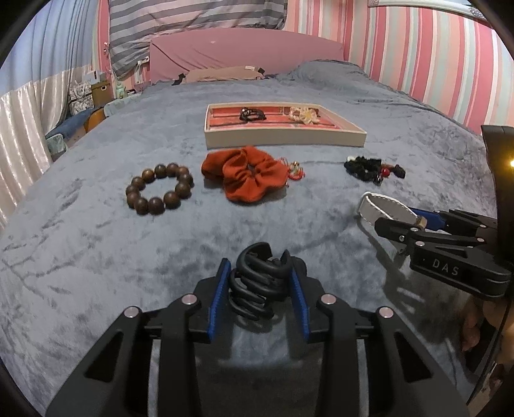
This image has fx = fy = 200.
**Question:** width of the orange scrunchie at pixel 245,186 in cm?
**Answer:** 6.0

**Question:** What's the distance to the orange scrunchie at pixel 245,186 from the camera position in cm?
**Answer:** 21.2

